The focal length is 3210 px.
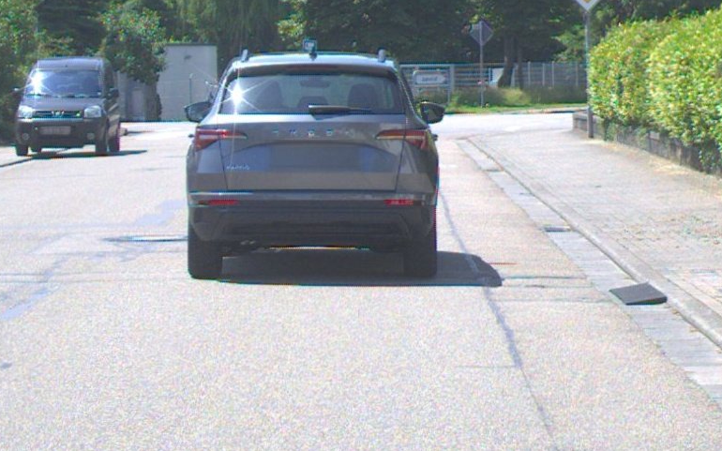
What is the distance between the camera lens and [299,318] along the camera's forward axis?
1875 cm

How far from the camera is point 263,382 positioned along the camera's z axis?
15.0 metres

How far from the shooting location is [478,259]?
81.2ft

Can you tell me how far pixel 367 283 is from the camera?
72.0ft

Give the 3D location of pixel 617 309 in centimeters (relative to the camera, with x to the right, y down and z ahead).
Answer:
(156, 51, 1957)

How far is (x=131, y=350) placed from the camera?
1672 centimetres

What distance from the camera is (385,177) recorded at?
71.5ft

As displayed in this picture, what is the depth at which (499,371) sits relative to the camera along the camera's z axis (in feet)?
51.3

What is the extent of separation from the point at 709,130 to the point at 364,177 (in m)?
21.4

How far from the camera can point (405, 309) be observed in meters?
19.6

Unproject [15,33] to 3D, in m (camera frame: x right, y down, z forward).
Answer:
(-7.06, -3.90, 65.67)

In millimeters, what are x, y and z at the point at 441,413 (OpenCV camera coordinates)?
(343, 792, 13740)

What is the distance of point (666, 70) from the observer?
4710cm

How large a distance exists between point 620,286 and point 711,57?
725 inches

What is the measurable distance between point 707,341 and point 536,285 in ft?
15.1

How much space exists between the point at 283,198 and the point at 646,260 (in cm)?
397
